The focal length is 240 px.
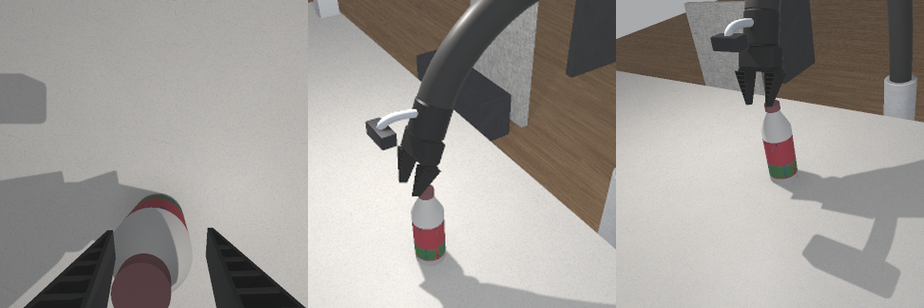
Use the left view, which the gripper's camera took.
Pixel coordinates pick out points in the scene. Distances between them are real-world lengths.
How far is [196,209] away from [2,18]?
34.7 cm

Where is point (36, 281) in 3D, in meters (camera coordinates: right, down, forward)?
(-0.142, 0.154, 0.300)

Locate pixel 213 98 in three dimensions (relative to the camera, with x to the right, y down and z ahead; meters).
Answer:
(0.075, -0.069, 0.297)

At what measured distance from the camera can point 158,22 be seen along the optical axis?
307 mm

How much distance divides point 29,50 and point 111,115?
0.136 m

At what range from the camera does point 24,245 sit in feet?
0.995

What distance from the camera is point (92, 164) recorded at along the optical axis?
303 millimetres

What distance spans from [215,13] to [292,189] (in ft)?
0.788

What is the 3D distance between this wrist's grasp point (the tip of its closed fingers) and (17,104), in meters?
0.285

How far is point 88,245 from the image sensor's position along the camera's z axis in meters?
0.298

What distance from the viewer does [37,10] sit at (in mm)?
318

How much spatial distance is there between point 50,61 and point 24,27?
5.7 cm

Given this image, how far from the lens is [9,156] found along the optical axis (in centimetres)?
31.1

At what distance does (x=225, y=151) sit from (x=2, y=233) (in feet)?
0.961

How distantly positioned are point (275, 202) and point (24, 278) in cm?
31.9

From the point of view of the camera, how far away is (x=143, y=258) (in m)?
0.126

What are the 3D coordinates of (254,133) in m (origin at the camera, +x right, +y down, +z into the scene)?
(0.123, -0.025, 0.291)

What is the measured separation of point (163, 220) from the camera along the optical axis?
167 millimetres

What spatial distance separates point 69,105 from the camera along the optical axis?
309 mm
